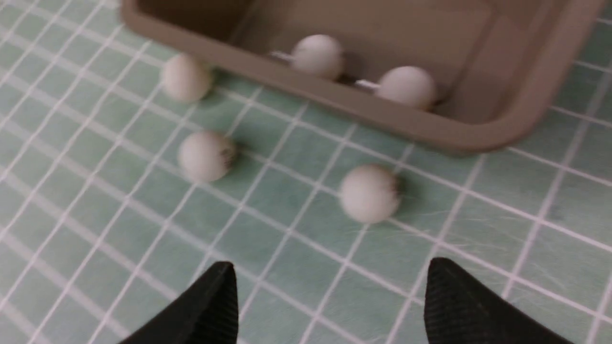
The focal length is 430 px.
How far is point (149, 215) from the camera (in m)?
0.322
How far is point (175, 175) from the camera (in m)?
0.331
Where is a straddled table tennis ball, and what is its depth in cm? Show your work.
Location: (370, 197)
Edge pixels: (340, 198), (398, 189)
Apparent size = sqrt((398 - 340)^2 + (198 - 189)^2) = 59 px
Real size ≈ 3.7 cm
Depth = focal length * real size / apparent size = 430 * 3.7 / 59 = 27.0 cm
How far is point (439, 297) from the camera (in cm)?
10.4
